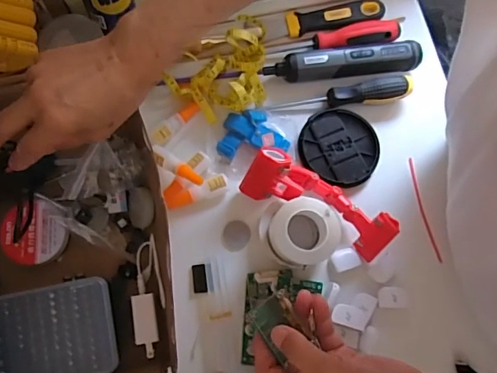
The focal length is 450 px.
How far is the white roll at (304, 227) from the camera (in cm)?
46.4
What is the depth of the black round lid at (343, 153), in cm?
51.0
